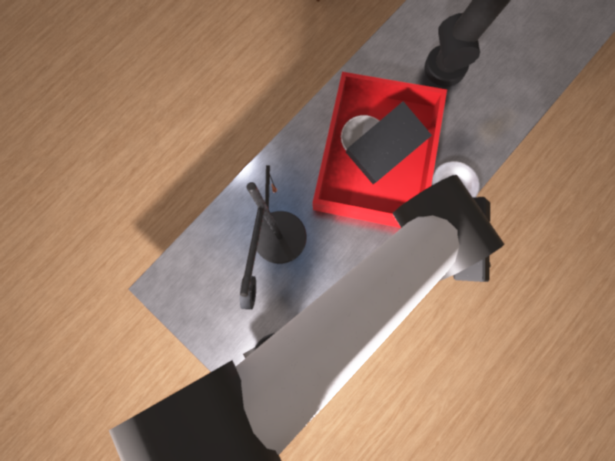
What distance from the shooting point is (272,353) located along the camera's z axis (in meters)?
0.295

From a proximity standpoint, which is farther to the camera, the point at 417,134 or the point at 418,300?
the point at 417,134

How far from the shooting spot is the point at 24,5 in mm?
2043

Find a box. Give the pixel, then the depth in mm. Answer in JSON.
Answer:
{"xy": [388, 143], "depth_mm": 1006}

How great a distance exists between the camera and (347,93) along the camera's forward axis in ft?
3.796

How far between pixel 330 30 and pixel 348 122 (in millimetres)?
1115

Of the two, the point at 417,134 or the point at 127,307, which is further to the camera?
the point at 127,307

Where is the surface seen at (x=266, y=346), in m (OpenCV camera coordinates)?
(-0.033, 0.093, 0.307)

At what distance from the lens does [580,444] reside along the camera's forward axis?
1524 millimetres

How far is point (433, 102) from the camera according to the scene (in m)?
1.120

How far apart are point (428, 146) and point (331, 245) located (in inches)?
15.73

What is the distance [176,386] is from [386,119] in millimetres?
1373

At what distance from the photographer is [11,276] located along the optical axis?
1.744 m

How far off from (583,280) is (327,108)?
54.15 inches

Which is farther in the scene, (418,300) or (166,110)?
(166,110)

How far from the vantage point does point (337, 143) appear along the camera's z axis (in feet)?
3.691

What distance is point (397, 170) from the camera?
1.101 meters

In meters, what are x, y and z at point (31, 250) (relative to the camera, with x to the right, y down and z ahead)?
(-1.279, 0.095, 1.766)
